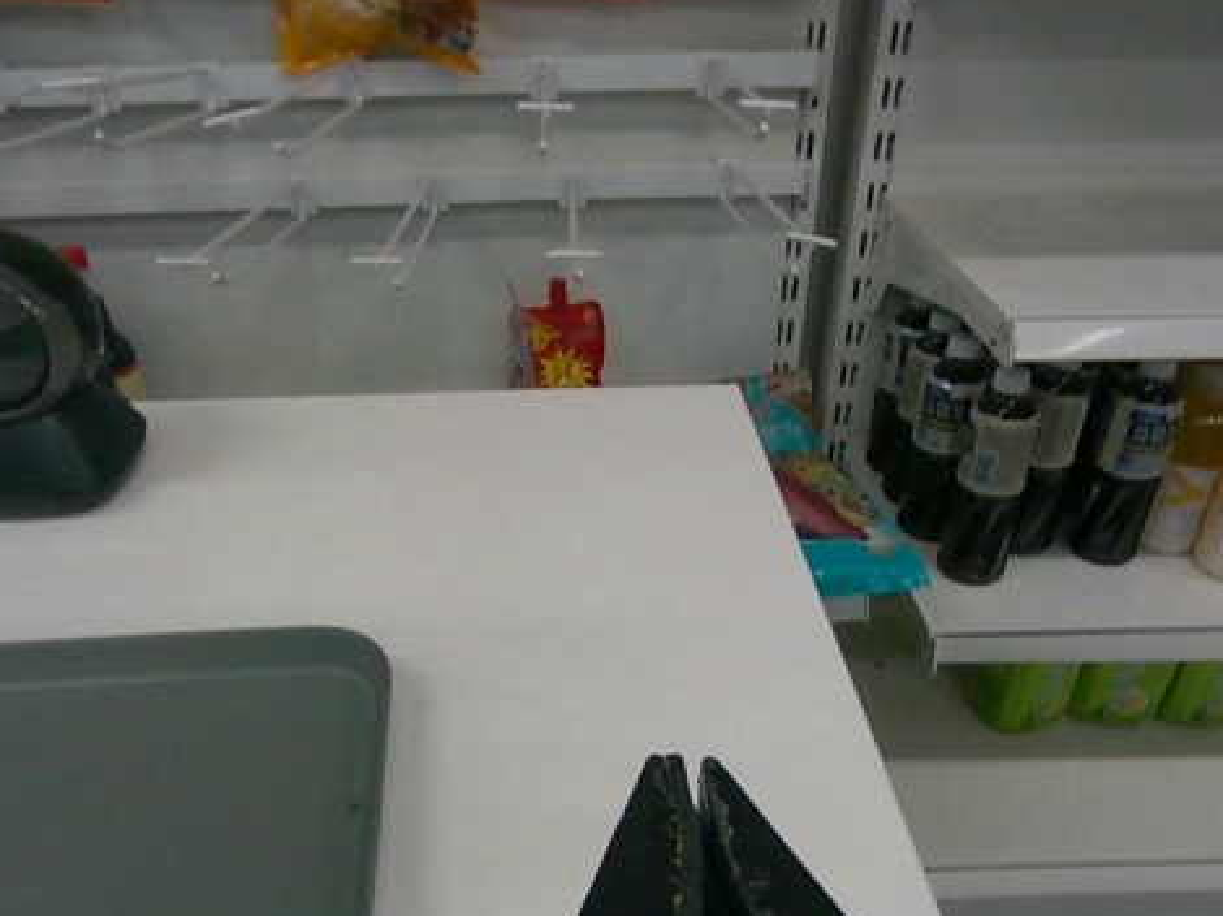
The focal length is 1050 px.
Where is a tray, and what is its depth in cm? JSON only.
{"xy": [50, 883], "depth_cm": 34.3}
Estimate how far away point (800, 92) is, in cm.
98.4
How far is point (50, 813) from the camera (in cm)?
36.8
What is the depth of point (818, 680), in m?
0.43
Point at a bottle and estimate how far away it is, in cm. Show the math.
Position in the image: (1130, 456)
Endpoints: (1098, 450), (1162, 472)
Apparent size = √((1162 − 1098)² + (472 − 450)²) = 68 px
True size ≈ 6.1 cm
Depth = focal length × true size / apparent size = 1050 × 6.1 / 68 = 94.2 cm
